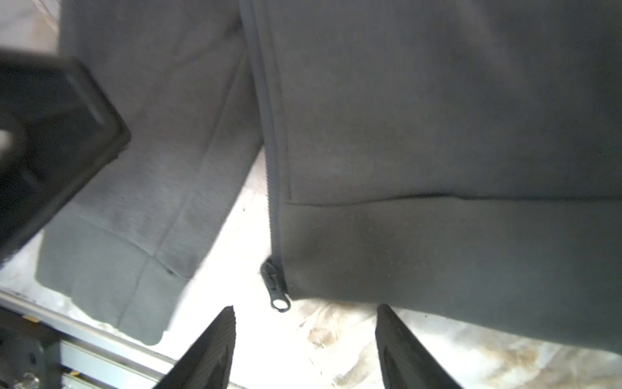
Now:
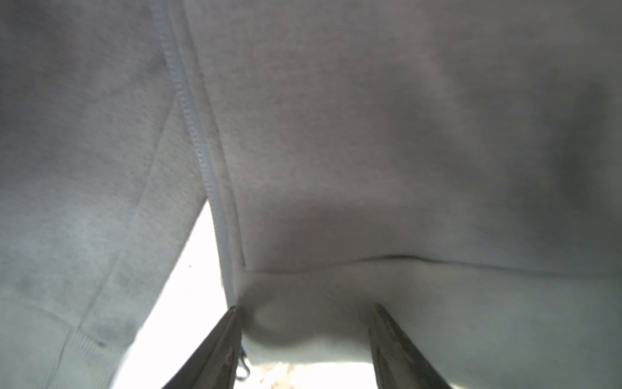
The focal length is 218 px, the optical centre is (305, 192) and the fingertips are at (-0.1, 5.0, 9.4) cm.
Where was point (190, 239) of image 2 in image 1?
[247, 181]
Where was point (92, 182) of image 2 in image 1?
[172, 133]
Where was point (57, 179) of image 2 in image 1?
[145, 132]
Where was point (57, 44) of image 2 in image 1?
[157, 22]
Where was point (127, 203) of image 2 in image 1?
[198, 150]
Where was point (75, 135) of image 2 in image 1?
[163, 94]
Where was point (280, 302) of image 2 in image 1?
[321, 233]
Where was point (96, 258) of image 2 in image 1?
[170, 199]
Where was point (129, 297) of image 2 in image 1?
[194, 232]
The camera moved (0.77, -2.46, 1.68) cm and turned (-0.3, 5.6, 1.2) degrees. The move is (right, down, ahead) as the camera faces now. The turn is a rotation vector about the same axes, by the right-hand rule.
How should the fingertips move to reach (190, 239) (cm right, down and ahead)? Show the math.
Same point in image 1: (247, 181)
Lens distortion: small
With the camera's turn undone = (247, 181) rotated by (0.3, -5.6, -1.2) degrees = (223, 181)
Parallax in y = 181 − 239 = -58 px
Pixels from centre = 181 − 192 = -11 px
Depth = (focal length × move down − pixels from centre × move ahead) / parallax = (218 × (-2.46) − (-11) × 1.68) / (-58) = (-536.28 − (-18.48)) / (-58) = -517.8 / (-58) = 8.9 cm
Right of the camera = (x − centre x) × depth / focal length = (190 − 305) × 8.9 / 218 = -4.7 cm
Down from the camera = (y − centre y) × depth / focal length = (239 − 192) × 8.9 / 218 = 1.9 cm
From the fingertips = (right, down, depth) − fingertips = (-4.7, 1.9, 8.9) − (-0.1, 5.0, 9.4) = (-4.6, -3.1, -0.5) cm
Between the fingers? no
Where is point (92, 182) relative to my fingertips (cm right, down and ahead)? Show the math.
Same point in image 1: (172, 133)
Lens distortion: small
With the camera's turn undone = (172, 133) rotated by (0.3, -5.6, -1.2) degrees = (139, 131)
Parallax in y = 131 − 182 = -51 px
Pixels from centre = 131 − 192 = -61 px
Depth = (focal length × move down − pixels from centre × move ahead) / parallax = (218 × (-2.46) − (-61) × 1.68) / (-51) = (-536.28 − (-102.48)) / (-51) = -433.8 / (-51) = 8.5 cm
Right of the camera = (x − centre x) × depth / focal length = (92 − 305) × 8.5 / 218 = -8.3 cm
Down from the camera = (y − centre y) × depth / focal length = (182 − 192) × 8.5 / 218 = -0.4 cm
From the fingertips = (right, down, depth) − fingertips = (-8.3, -0.4, 8.5) − (-0.1, 5.0, 9.4) = (-8.2, -5.4, -0.9) cm
Between the fingers? no
